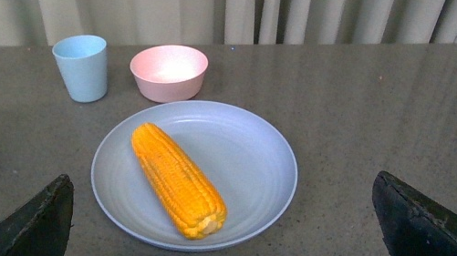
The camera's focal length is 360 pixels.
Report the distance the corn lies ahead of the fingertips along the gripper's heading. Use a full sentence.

Counting only the direction the gripper points, the corn is ahead of the jaw tips by 0.17 m.

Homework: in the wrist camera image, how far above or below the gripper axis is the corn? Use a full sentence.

Aligning the fingers with the corn, as seen in the wrist camera, takes a vertical move of 0.18 m down.

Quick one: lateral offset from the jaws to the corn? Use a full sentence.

The lateral move that lines the hand up with the corn is 0.01 m to the left.

